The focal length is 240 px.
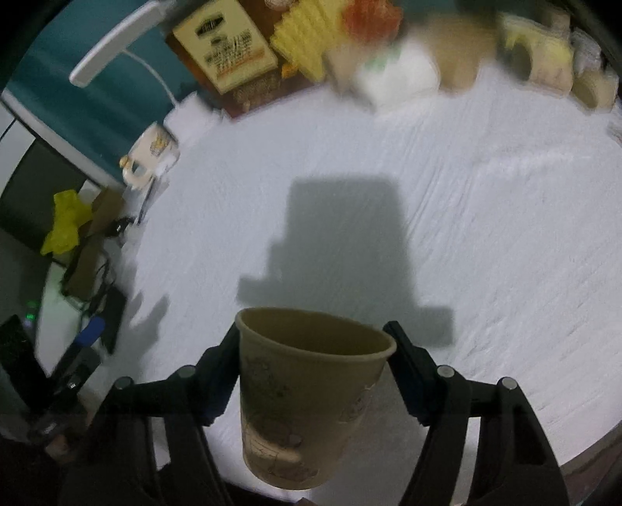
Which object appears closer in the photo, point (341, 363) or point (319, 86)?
point (341, 363)

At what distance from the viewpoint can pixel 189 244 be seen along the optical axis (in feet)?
0.831

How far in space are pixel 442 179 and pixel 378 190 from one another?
0.054 metres

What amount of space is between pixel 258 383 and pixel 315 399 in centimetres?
2.0

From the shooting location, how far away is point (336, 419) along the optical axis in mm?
69

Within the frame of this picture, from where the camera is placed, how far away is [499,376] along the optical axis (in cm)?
9.7

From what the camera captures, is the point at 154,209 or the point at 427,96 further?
the point at 154,209

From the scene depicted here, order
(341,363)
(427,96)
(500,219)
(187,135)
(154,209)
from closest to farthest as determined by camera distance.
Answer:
1. (341,363)
2. (500,219)
3. (427,96)
4. (154,209)
5. (187,135)

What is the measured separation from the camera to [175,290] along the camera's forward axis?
0.232 m

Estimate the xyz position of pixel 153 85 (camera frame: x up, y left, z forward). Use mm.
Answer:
(386, 356, 326)

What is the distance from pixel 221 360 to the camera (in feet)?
0.262

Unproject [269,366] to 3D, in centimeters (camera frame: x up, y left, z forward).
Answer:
(-3.3, 1.4, 6.8)

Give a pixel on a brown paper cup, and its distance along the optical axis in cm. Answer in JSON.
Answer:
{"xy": [307, 405], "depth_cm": 6.6}

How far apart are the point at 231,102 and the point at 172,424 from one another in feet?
1.417

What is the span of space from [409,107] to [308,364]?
269 millimetres

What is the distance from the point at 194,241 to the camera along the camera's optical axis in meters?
0.251

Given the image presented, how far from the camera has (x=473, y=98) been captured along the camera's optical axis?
180 millimetres

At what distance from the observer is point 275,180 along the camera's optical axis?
0.777ft
